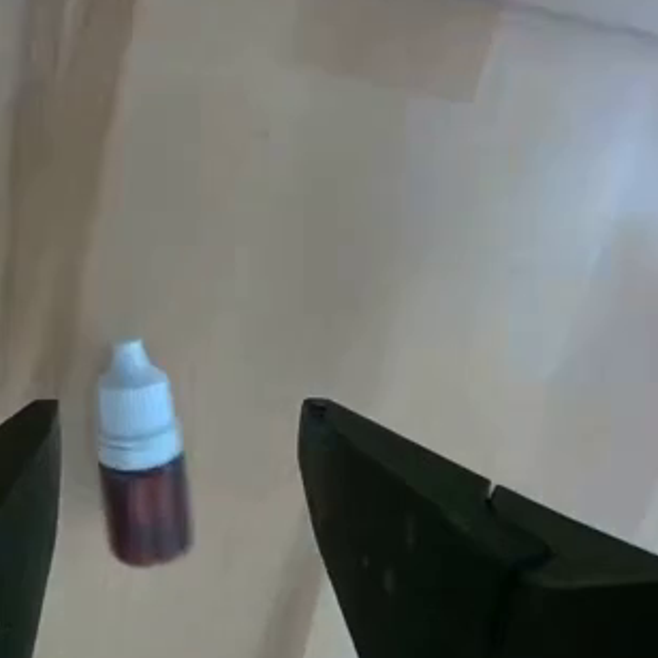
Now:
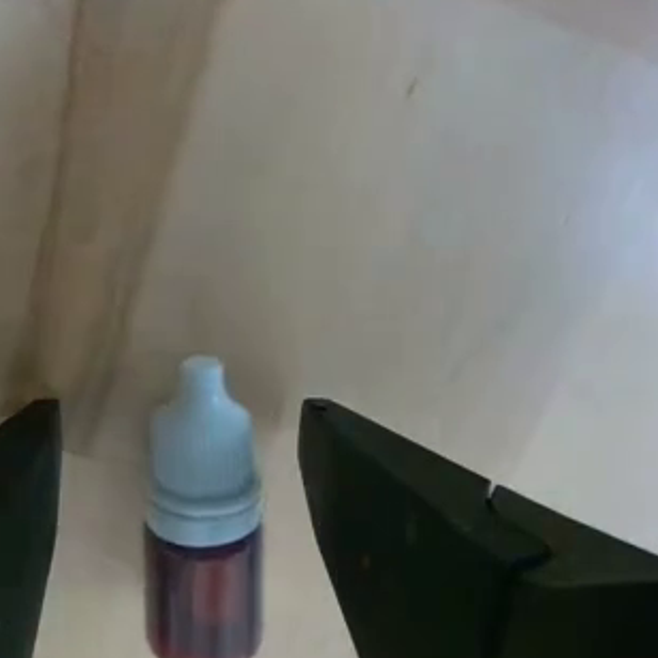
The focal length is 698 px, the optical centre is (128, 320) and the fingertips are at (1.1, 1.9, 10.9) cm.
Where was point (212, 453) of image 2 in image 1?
[143, 405]
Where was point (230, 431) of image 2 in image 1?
[150, 382]
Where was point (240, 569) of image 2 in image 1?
[165, 477]
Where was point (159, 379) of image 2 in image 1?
[98, 353]
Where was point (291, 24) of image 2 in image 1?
[170, 96]
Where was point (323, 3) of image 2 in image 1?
[190, 80]
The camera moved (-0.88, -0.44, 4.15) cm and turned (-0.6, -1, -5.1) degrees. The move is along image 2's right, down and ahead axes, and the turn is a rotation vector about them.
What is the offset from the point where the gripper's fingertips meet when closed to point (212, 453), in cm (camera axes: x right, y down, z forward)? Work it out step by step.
Match in image 1: (143, 405)
Lens distortion: small
Without the rotation = (143, 405) rotated by (0.6, 1, 5.1) degrees = (148, 399)
Shift in x = 148 − 212 = -64 px
Pixels from centre = 148 − 128 = 20 px
Depth = (focal length × move right − pixels from centre × move ahead) / shift = (698 × (-0.88) − 20 × 4.15) / (-64) = (-614.24 − 83) / (-64) = -697.24 / (-64) = 10.9 cm
Right of the camera = (x − centre x) × depth / focal length = (212 − 128) × 10.9 / 698 = 1.3 cm
Down from the camera = (y − centre y) × depth / focal length = (453 − 320) × 10.9 / 698 = 2.1 cm
Offset = (right, down, depth) − fingertips = (1.3, 2.1, 10.9) − (1.1, 1.9, 10.9) = (0.2, 0.2, 0.0) cm
Between the fingers? yes
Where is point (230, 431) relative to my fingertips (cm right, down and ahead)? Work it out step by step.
Match in image 1: (150, 382)
Lens distortion: small
Without the rotation = (150, 382) rotated by (0.6, 1, 5.1) degrees = (157, 377)
Shift in x = 157 − 230 = -73 px
Pixels from centre = 157 − 128 = 29 px
Depth = (focal length × move right − pixels from centre × move ahead) / shift = (698 × (-0.88) − 29 × 4.15) / (-73) = (-614.24 − 120.35) / (-73) = -734.59 / (-73) = 10.1 cm
Right of the camera = (x − centre x) × depth / focal length = (230 − 128) × 10.1 / 698 = 1.5 cm
Down from the camera = (y − centre y) × depth / focal length = (431 − 320) × 10.1 / 698 = 1.6 cm
Offset = (right, down, depth) − fingertips = (1.5, 1.6, 10.1) − (1.1, 1.9, 10.9) = (0.4, -0.3, -0.8) cm
Between the fingers? yes
